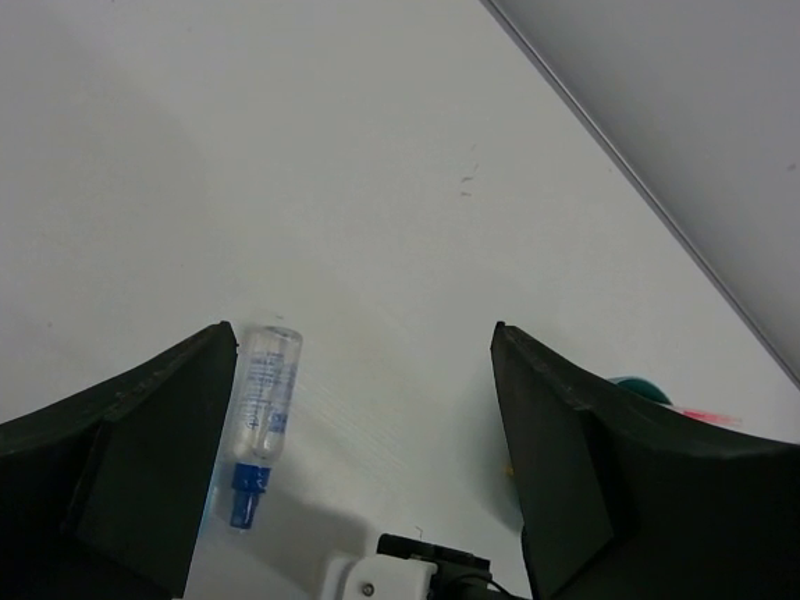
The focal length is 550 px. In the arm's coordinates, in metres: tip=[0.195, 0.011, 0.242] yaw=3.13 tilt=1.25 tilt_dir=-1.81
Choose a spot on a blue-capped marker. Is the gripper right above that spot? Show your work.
Blue-capped marker: pixel (259, 423)
Spot straight below the gripper: (162, 400)
Offset right in the picture ≈ 0.061 m
Offset up in the picture ≈ -0.014 m
Picture right, in the arm's axes = (cos(yaw), sin(yaw)) = (cos(3.13), sin(3.13)) = (-1.000, 0.012)
Picture up, in the arm's axes = (-sin(yaw), cos(yaw)) = (-0.012, -1.000)
Move = offset right × picture right + offset up × picture up = 0.061 × (-1.000, 0.012) + (-0.014) × (-0.012, -1.000) = (-0.061, 0.015) m
Goal = tip + move = (0.195, 0.011) + (-0.061, 0.015) = (0.134, 0.026) m
Distance to move = √((-0.061)² + 0.015²) = 0.063 m
Lined up (within 0.02 m)? 0.063 ≥ 0.02, so no
